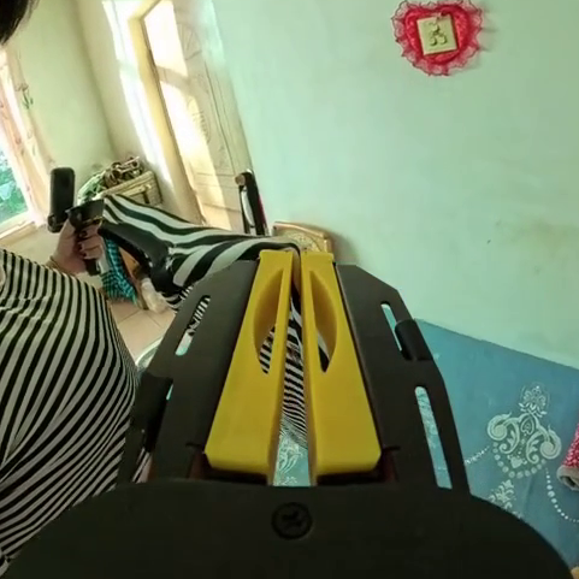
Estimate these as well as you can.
The spot at pixel (476, 6) is how far from the camera?
A: 48cm
B: 75cm

A: 48cm

What's the distance to the spot at pixel (84, 5) from the camera position?
A: 433cm
B: 220cm
C: 308cm
D: 156cm

D: 156cm

Find the distance between the spot at pixel (139, 136) and the camera.
A: 49cm
B: 190cm
C: 96cm

B: 190cm

Depth reading at the spot at pixel (445, 81)?
A: 63cm
B: 36cm

A: 63cm

Work out how far the spot at pixel (382, 112) is from the camera's viewpoint.
A: 79cm
B: 33cm
C: 123cm
D: 51cm

A: 79cm

Looking at this photo, what's the depth of the spot at pixel (509, 401)?
A: 18cm
B: 46cm
C: 29cm
D: 75cm

D: 75cm

